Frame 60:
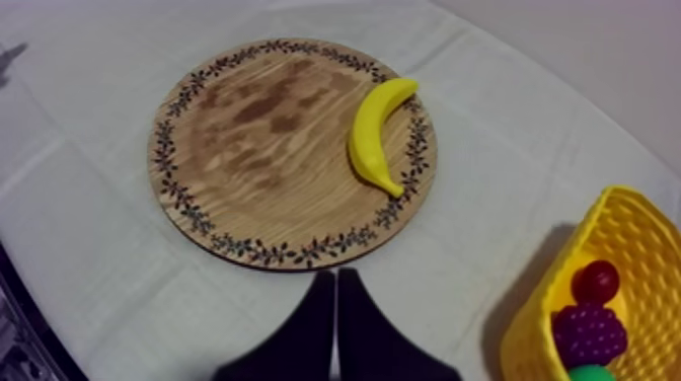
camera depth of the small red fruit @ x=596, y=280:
33 cm
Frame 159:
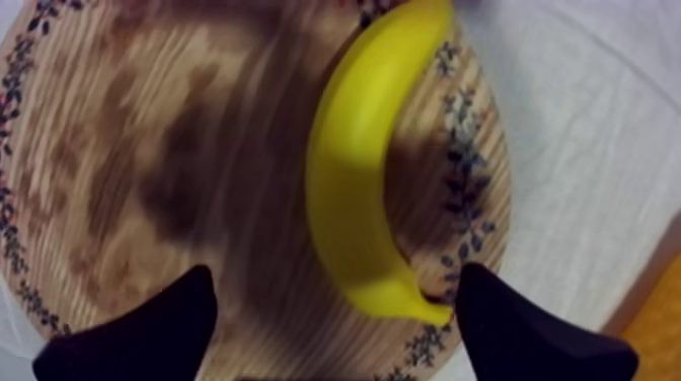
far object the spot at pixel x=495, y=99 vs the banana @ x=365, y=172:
the spot at pixel x=495, y=99
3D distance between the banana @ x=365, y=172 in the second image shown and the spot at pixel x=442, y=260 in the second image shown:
7 cm
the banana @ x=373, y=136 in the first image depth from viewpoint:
38 cm
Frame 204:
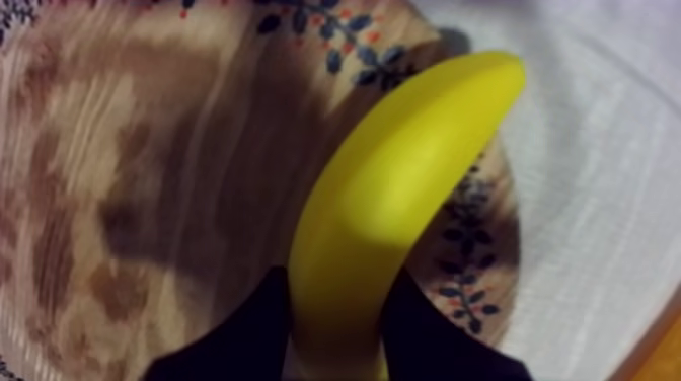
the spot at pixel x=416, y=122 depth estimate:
9 cm
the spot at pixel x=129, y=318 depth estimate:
15 cm
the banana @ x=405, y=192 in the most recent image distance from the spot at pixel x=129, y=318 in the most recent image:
14 cm
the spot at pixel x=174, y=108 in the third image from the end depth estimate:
40 cm
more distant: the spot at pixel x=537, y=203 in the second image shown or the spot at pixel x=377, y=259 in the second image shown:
the spot at pixel x=537, y=203 in the second image shown
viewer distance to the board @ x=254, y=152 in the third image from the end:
39 cm
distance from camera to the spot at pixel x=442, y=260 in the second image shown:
19 cm
